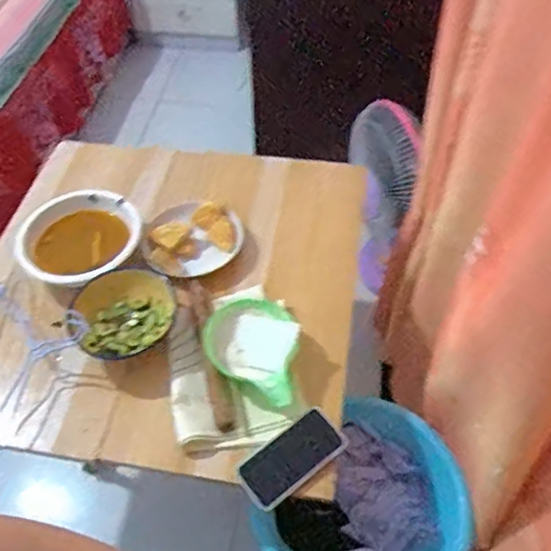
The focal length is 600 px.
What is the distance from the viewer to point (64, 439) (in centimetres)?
90.3

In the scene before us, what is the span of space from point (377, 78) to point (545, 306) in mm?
1107

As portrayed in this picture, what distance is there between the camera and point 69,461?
0.892m

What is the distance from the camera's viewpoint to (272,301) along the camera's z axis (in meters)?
1.006

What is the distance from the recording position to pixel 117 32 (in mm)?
2108

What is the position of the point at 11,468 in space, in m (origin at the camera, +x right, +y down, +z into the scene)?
(-0.390, 0.285, 0.890)

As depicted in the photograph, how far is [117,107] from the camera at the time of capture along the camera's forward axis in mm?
2198

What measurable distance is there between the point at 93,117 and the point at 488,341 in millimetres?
1805

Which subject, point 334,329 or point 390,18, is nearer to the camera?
point 334,329

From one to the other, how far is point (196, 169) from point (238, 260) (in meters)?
0.298

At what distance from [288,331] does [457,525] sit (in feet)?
1.352

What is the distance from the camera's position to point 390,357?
1.496 meters

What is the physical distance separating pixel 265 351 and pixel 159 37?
169.9 cm

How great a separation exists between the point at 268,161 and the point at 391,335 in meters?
0.520

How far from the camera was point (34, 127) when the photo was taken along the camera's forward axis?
1.843 metres

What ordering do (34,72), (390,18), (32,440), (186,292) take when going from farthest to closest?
(34,72), (390,18), (186,292), (32,440)

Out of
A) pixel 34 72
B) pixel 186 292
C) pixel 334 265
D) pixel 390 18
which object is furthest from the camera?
pixel 34 72

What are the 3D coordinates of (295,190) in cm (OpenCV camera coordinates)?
(4.3, -17.9, 127.2)

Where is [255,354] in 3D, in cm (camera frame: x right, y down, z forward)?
(-3.1, 12.3, 94.7)

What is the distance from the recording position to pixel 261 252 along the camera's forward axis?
1.104 meters

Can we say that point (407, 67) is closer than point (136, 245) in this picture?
No

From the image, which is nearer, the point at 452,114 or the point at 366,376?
the point at 452,114

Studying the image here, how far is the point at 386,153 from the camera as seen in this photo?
5.037 feet
